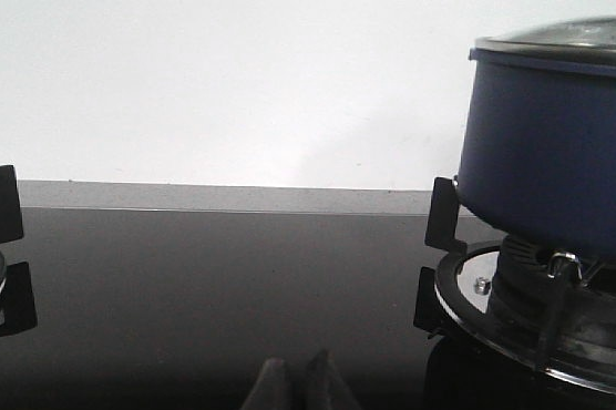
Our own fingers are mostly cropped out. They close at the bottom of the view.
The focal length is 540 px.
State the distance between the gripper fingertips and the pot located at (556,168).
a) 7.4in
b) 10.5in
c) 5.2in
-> a)
